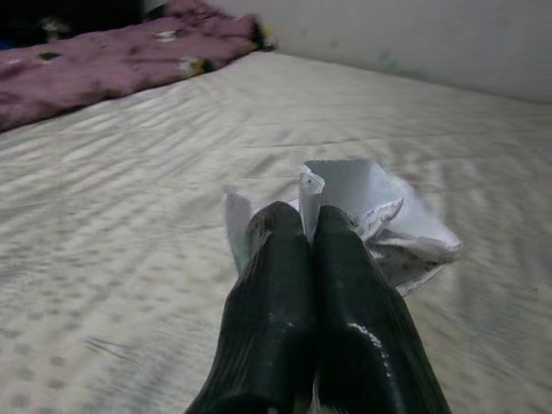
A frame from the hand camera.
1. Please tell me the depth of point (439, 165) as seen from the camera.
0.574 m.
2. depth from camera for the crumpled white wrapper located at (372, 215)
It's about 0.111 m away.
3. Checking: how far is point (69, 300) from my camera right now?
Maybe 0.264 m.
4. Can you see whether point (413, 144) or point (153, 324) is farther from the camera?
Point (413, 144) is further away.
